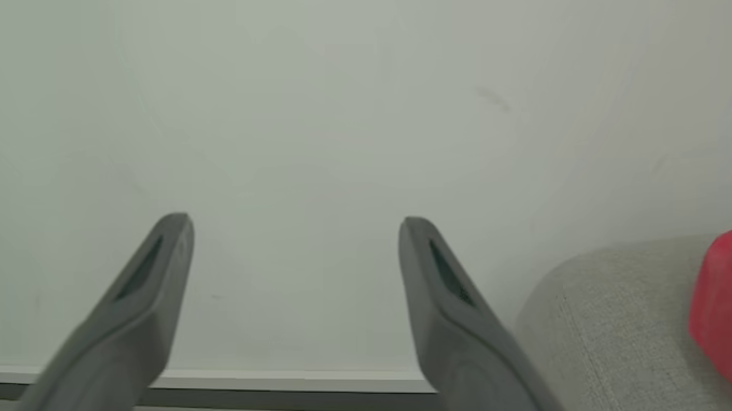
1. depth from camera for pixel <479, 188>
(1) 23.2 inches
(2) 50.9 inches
(1)
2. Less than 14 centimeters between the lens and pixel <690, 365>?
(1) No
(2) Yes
(1)
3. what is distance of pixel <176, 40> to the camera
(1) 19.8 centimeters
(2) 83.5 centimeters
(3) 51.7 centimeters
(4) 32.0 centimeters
(3)
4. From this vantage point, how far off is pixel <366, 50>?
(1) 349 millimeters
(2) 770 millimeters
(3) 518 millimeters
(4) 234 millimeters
(3)
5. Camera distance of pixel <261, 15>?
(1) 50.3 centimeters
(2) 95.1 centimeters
(1)
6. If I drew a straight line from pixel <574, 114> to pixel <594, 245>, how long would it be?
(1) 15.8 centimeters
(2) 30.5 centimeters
(1)
